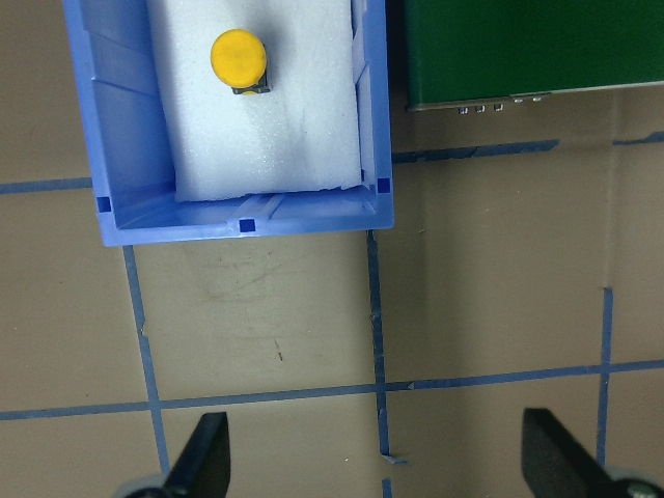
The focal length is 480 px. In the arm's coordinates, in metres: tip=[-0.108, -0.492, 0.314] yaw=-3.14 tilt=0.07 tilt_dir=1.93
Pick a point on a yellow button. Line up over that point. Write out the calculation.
Yellow button: at (238, 59)
Where the gripper would land: (341, 252)
Offset right in the image ≈ -0.072 m
Offset up in the image ≈ 0.158 m
Image right, in the arm's axes = (cos(yaw), sin(yaw)) = (cos(-3.14), sin(-3.14)) = (-1.000, -0.002)
Image up, in the arm's axes = (-sin(yaw), cos(yaw)) = (0.002, -1.000)
Move = offset right × image right + offset up × image up = -0.072 × (-1.000, -0.002) + 0.158 × (0.002, -1.000) = (0.072, -0.158) m
Target = tip + move = (-0.108, -0.492) + (0.072, -0.158) = (-0.036, -0.650) m
Length of the move = √(0.072² + (-0.158)²) = 0.174 m
Lined up already (within 0.02 m)? 0.174 ≥ 0.02, so no
